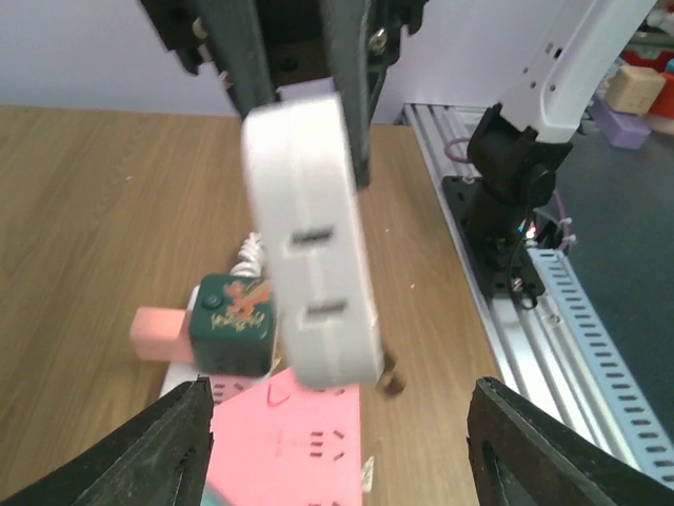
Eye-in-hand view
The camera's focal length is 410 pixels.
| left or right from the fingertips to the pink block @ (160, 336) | left |
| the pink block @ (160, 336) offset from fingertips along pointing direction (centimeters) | 16.6 |
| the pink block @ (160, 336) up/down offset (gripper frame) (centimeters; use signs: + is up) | -10.3 |
